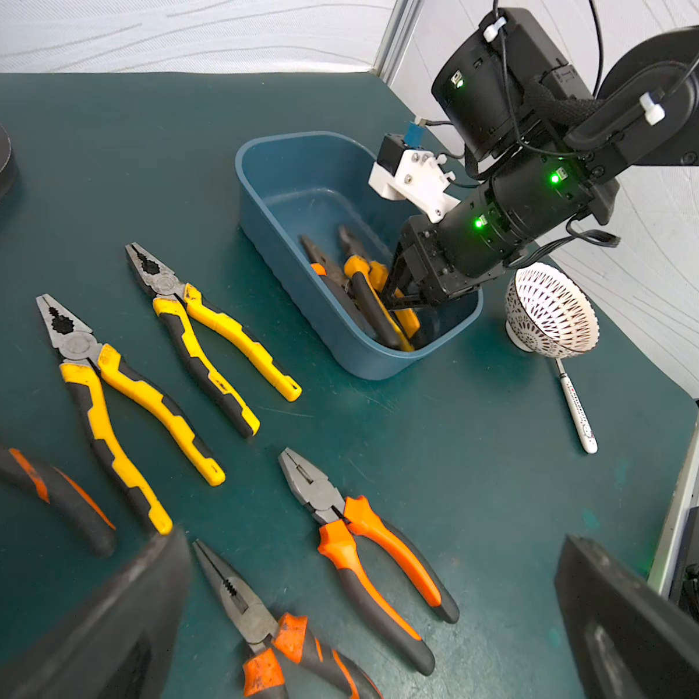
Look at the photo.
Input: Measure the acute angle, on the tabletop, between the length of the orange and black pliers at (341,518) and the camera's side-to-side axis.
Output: 44°
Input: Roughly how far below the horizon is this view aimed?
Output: 53°
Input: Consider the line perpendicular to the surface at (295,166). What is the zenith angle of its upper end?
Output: 82°
